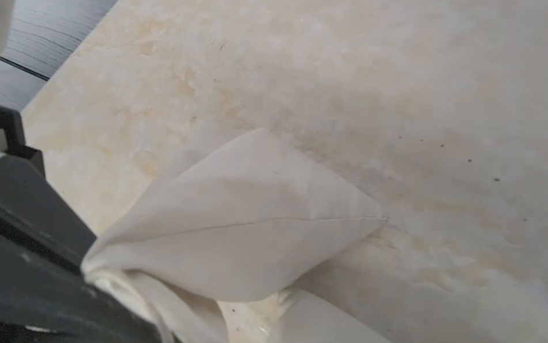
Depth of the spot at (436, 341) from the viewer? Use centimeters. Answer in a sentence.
The camera is separated from the spot at (436, 341) by 29.5 centimeters.
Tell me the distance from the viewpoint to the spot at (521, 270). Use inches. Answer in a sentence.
The distance from the camera to the spot at (521, 270) is 11.8 inches.
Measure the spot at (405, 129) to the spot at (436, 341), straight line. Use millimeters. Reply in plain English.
Straight-line distance, the spot at (405, 129) to the spot at (436, 341): 158 millimeters.
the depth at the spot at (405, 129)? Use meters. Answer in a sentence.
The spot at (405, 129) is at a depth of 0.365 meters.
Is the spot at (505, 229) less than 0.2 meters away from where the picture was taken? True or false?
false
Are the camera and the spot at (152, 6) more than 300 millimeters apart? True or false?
true
